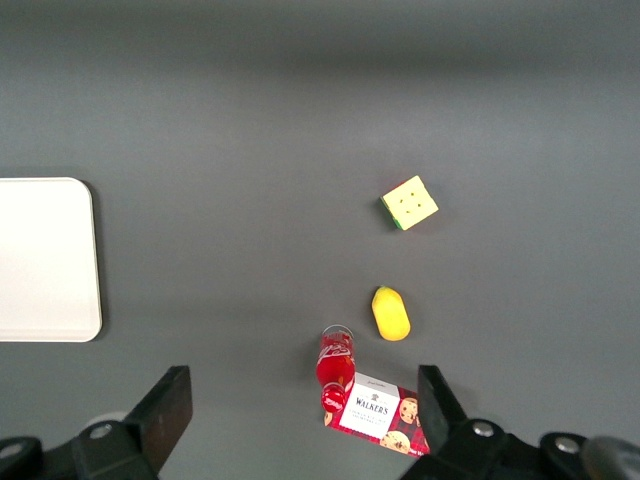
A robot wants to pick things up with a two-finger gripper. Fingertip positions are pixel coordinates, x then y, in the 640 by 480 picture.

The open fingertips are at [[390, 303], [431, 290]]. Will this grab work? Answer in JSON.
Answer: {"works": false, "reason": "finger_hits_object"}

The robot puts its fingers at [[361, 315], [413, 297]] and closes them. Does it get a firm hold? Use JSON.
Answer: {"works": true}

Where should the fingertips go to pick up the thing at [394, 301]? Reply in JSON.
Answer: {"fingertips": [[368, 317], [409, 305]]}

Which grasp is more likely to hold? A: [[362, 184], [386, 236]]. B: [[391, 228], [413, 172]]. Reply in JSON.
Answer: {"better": "B", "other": "misses"}

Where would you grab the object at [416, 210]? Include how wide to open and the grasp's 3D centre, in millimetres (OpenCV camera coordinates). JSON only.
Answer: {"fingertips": [[383, 217], [429, 188]], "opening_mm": 77, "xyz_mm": [119, -54, 561]}

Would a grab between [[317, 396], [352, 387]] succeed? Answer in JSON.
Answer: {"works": true}

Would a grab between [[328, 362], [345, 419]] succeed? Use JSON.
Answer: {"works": true}

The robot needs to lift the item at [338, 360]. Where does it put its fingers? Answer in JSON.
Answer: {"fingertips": [[314, 384], [353, 385]]}

